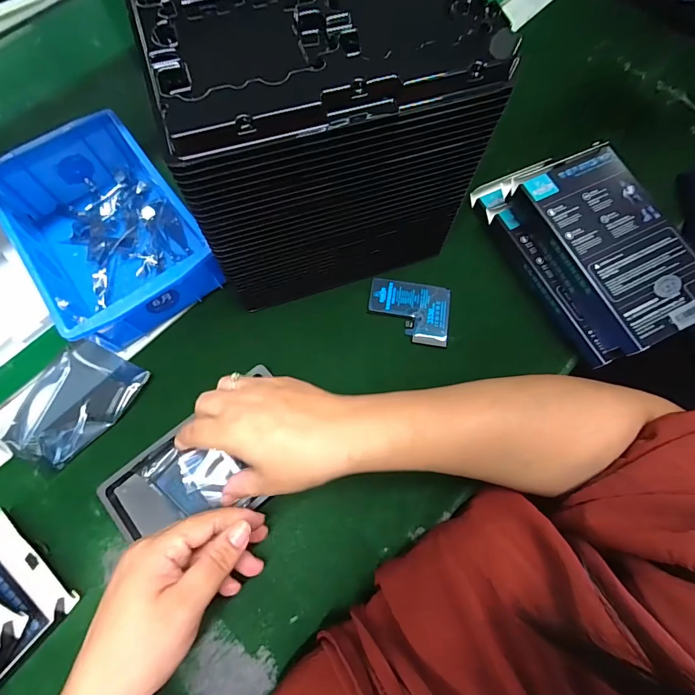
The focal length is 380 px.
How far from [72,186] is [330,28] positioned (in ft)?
1.033

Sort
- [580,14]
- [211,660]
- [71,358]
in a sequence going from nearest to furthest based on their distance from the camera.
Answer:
1. [211,660]
2. [71,358]
3. [580,14]

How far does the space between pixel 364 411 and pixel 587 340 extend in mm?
209

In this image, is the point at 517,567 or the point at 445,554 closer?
the point at 517,567

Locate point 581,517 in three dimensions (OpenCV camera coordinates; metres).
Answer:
(0.142, 0.103, 0.232)

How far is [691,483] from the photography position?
20.5cm

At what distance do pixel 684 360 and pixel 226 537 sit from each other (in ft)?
1.518

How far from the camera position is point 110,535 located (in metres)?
0.305

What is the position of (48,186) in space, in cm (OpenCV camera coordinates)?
(-29.1, -15.7, 37.3)

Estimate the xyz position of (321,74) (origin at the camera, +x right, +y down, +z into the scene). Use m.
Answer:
(-0.014, -0.148, 0.207)

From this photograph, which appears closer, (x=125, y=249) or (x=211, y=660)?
(x=211, y=660)

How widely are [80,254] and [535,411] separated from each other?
42.7 centimetres

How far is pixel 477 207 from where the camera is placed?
1.290 feet

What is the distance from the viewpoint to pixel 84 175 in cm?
38.8

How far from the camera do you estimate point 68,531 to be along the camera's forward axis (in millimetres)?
303

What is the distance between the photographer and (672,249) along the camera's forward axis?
310 mm

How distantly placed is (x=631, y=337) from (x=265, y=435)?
0.276m

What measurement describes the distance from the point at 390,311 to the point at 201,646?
0.996 ft

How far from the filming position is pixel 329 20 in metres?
0.224

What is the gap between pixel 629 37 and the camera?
0.498 meters

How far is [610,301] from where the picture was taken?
29.4 centimetres

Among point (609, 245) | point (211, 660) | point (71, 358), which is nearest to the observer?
point (211, 660)

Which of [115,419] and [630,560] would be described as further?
[115,419]
